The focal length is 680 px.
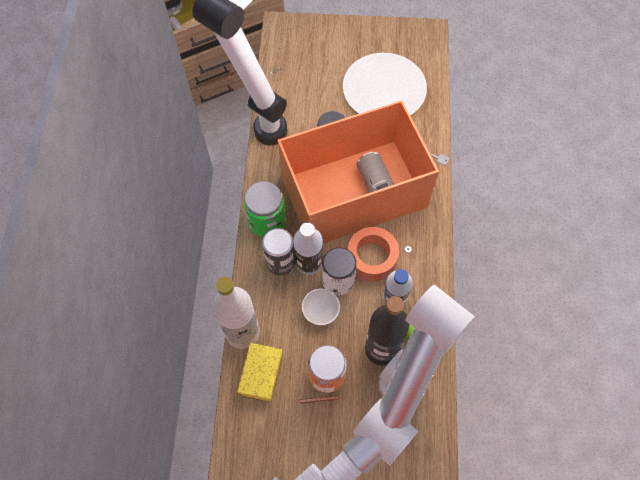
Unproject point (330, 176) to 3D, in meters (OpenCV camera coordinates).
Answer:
(0.026, -0.155, 1.653)

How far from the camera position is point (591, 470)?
7.348ft

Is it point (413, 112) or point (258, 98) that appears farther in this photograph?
point (413, 112)

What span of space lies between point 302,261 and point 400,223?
0.893 feet

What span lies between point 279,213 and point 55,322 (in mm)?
518

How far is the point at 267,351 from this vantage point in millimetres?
1445

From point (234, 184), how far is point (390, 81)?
1.07m

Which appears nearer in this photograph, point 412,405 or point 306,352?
point 412,405

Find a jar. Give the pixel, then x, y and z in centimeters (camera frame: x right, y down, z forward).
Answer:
(327, 368), at (1.5, 25.6, 135.2)

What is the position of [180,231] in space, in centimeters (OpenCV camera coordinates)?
(-45.5, -2.8, 221.1)

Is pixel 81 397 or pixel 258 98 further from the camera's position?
pixel 258 98

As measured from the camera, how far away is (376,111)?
60.52 inches

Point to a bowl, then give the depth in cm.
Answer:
(320, 306), 151.6 cm

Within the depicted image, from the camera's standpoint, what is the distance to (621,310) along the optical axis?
8.088ft

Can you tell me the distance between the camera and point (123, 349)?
1.68 m

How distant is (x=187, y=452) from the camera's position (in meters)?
2.27

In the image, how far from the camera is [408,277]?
1414 mm

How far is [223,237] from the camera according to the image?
2.59 metres

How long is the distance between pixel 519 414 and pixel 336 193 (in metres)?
1.17
